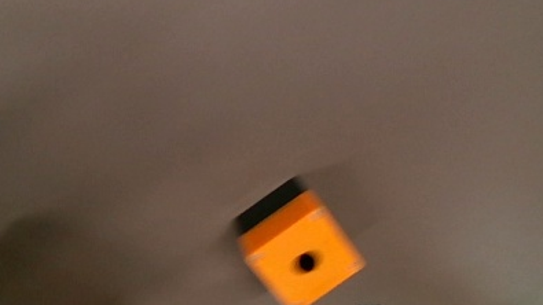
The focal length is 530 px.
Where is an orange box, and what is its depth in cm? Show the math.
Location: (294, 246)
Opposite edges: (261, 201), (326, 291)
Size in the image = sqrt((326 - 261)**2 + (291 - 201)**2) = 111 px
Physical size ~ 9.5 cm
Depth = focal length * physical size / size in the image = 530 * 9.5 / 111 = 45.4 cm
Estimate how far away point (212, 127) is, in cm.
45.5
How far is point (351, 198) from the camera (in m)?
0.506
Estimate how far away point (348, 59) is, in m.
0.458
